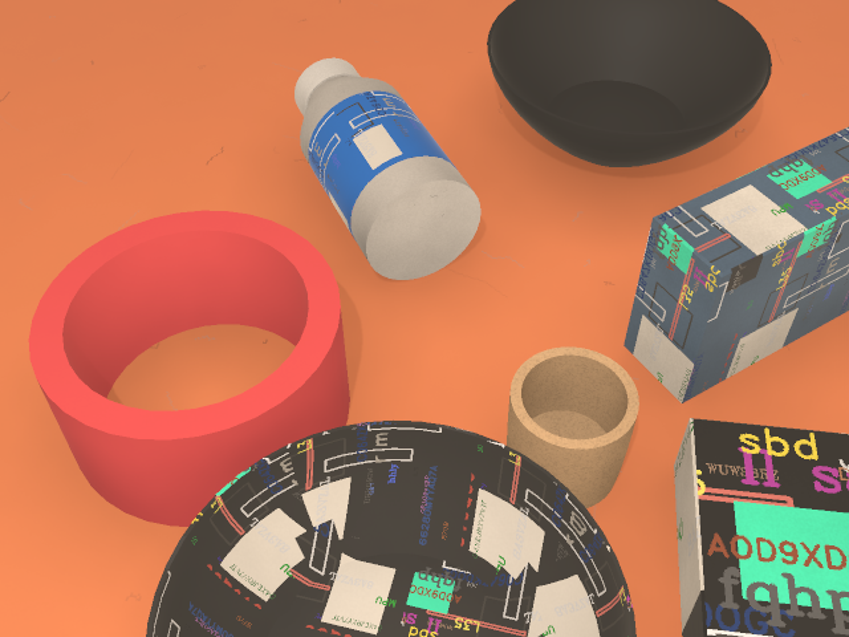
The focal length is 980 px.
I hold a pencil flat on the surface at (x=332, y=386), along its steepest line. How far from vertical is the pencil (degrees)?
0
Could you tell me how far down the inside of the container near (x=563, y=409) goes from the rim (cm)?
2.8
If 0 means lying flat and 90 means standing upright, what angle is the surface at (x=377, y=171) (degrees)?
29
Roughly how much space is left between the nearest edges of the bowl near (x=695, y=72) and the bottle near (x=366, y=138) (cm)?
3.6
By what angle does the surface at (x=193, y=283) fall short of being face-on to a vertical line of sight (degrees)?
90
